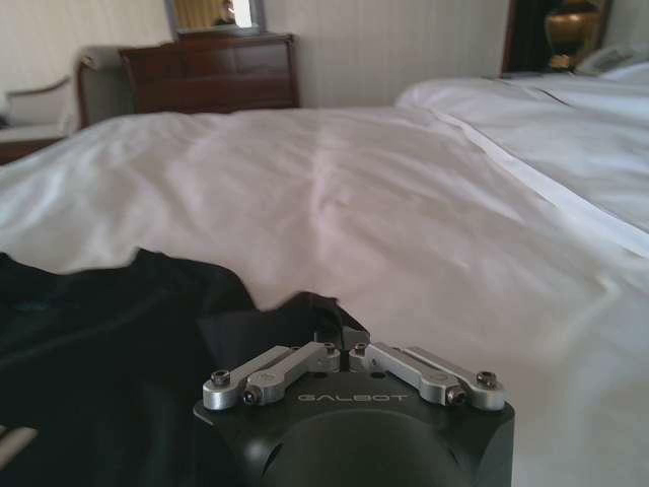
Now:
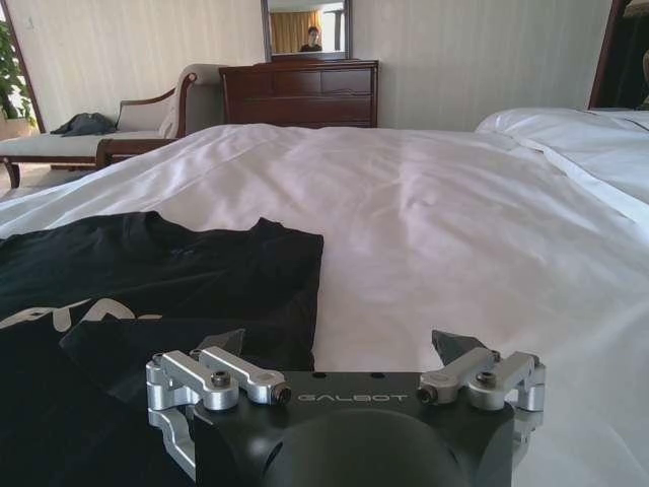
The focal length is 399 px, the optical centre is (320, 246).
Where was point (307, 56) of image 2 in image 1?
[218, 32]
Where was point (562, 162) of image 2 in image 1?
[480, 139]
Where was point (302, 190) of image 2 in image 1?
[200, 198]
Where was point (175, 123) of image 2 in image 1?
[75, 114]
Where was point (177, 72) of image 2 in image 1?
[70, 57]
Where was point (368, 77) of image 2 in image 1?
[284, 52]
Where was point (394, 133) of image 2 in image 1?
[311, 114]
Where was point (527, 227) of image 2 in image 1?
[448, 225]
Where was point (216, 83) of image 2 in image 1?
[118, 67]
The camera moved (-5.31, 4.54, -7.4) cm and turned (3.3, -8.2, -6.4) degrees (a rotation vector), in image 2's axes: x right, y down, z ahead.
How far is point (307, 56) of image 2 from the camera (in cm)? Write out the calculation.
In image 1: (218, 32)
Lens distortion: small
With the camera's turn undone = (218, 32) rotated by (-3.3, 8.2, 6.4) degrees = (301, 59)
Parallax in x = 301 - 307 = -6 px, too small to triangulate
Estimated depth ≈ 319.5 cm
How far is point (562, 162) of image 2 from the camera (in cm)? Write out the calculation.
In image 1: (480, 139)
Lens distortion: small
With the camera's turn undone = (480, 139) rotated by (-3.3, 8.2, 6.4) degrees = (559, 179)
Parallax in y = 179 - 162 = 17 px
Pixels from centre = 179 - 246 = -67 px
Depth = (focal length · move down - pixels from centre · move ahead) / parallax = (399 · 4.54 - (-67) · (-7.4)) / 17 = (1811.46 - 495.8) / 17 = 1315.66 / 17 = 77.4 cm
